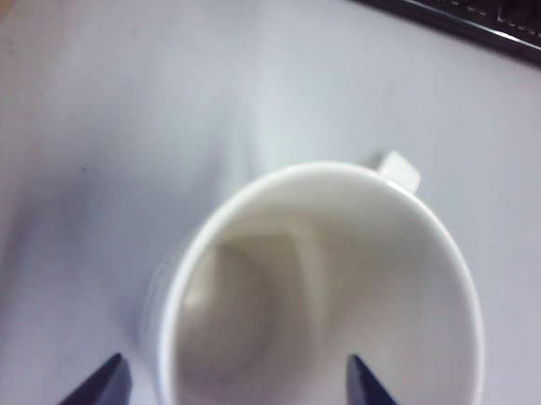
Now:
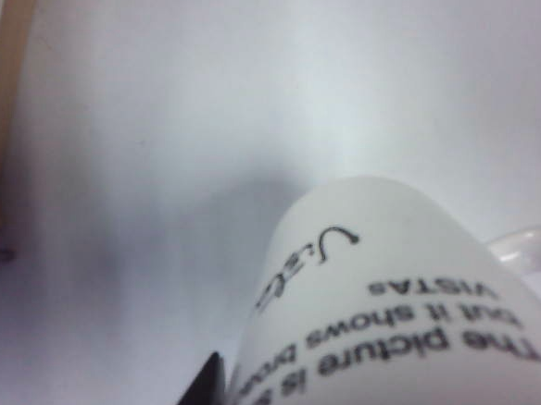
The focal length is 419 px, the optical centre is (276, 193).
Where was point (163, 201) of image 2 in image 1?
[91, 232]
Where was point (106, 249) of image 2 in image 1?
[10, 272]
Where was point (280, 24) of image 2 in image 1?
[248, 96]
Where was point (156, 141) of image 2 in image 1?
[100, 170]
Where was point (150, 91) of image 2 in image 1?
[108, 119]
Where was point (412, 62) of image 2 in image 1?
[354, 160]
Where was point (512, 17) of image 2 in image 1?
[436, 145]
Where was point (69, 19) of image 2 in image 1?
[43, 29]
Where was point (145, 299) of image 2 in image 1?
[39, 338]
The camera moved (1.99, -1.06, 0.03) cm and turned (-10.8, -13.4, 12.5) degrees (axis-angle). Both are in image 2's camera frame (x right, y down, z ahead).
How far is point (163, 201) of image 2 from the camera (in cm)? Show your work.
In image 1: (91, 232)
Lens distortion: small
With the camera's turn undone = (91, 232) rotated by (10.8, 13.4, -12.5) degrees = (203, 179)
Shift in x = 203 - 163 = 40 px
Pixels from centre = 203 - 276 = -73 px
Depth = (focal length × move right - pixels from centre × move ahead) / shift = (419 × 1.99 - (-73) × 0.03) / 40 = (833.81 - (-2.19)) / 40 = 836 / 40 = 20.9 cm
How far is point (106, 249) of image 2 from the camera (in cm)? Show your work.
In image 1: (10, 272)
Lens distortion: small
With the camera's turn undone = (10, 272) rotated by (10.8, 13.4, -12.5) degrees = (148, 227)
Shift in x = 148 - 106 = 42 px
Pixels from centre = 148 - 276 = -128 px
Depth = (focal length × move right - pixels from centre × move ahead) / shift = (419 × 1.99 - (-128) × 0.03) / 42 = (833.81 - (-3.84)) / 42 = 837.65 / 42 = 19.9 cm
